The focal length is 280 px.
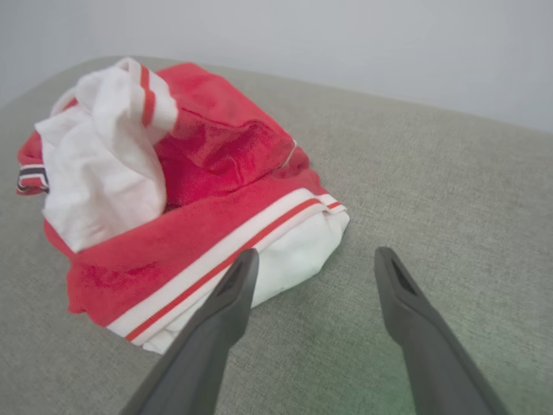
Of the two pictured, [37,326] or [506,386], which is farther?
[37,326]

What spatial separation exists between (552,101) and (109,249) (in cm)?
46.5

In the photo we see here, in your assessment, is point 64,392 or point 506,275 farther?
point 64,392

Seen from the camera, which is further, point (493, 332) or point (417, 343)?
point (493, 332)

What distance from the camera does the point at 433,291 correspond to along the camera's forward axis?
0.150m

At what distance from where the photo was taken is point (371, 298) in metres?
0.160

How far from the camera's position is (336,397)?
0.138 m

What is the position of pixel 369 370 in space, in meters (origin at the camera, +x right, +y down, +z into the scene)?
(0.047, 0.084, 0.140)

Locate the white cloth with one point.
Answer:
(299, 253)

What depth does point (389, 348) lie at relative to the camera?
0.143 metres

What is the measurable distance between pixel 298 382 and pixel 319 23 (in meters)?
0.428

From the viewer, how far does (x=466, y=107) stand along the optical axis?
357mm

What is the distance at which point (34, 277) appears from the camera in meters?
0.235

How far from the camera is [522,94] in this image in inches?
12.27

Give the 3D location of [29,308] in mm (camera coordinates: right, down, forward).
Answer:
(-178, 73, 218)

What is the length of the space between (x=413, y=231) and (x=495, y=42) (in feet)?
0.945

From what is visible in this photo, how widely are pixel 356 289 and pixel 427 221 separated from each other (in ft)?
0.219

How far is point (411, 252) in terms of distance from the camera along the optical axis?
0.548 ft
